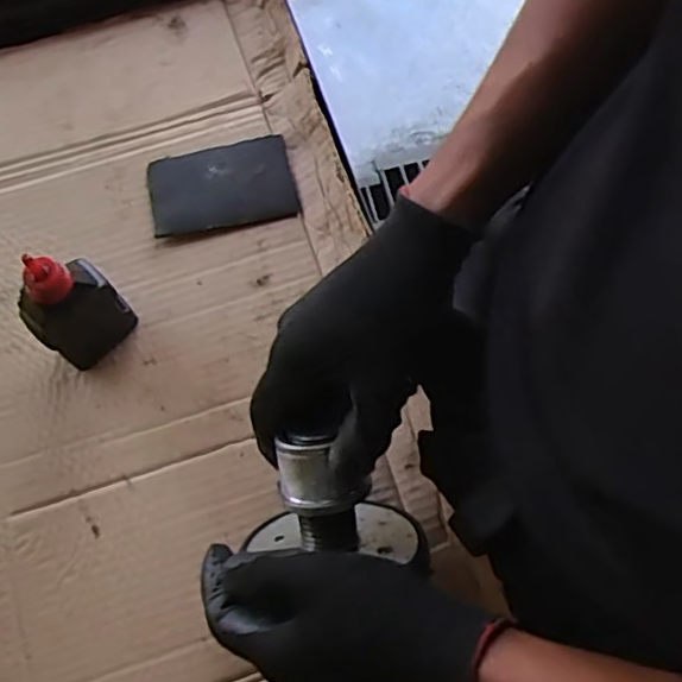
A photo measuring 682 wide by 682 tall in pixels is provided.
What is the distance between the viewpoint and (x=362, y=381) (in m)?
0.396

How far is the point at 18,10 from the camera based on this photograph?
23.56 inches

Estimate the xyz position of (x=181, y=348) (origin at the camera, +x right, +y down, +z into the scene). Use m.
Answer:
(-0.120, 0.006, 0.540)

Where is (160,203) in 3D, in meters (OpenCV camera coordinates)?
(-0.141, -0.107, 0.562)

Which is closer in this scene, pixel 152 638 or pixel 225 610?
pixel 225 610

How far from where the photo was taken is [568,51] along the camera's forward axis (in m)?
0.349

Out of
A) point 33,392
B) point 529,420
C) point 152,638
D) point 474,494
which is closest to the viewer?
point 529,420

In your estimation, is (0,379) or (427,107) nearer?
(0,379)

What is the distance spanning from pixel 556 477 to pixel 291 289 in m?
0.303

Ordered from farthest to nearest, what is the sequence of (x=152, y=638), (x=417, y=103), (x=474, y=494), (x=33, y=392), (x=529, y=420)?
(x=417, y=103)
(x=33, y=392)
(x=152, y=638)
(x=474, y=494)
(x=529, y=420)

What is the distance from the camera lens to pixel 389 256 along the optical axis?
390 millimetres

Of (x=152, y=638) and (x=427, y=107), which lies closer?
(x=152, y=638)

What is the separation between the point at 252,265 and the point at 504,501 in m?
0.286

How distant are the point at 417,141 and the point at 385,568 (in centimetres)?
126.2

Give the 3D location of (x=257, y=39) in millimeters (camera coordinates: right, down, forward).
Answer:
(-71, -256, 611)

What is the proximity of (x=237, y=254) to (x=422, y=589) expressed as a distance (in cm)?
29.7

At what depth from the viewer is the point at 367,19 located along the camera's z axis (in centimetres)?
162.8

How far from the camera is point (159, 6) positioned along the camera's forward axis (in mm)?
635

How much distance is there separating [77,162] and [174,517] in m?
0.296

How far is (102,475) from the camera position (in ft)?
1.679

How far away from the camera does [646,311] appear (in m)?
0.256

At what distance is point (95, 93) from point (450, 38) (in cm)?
120.8

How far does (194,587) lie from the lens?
49.1 cm
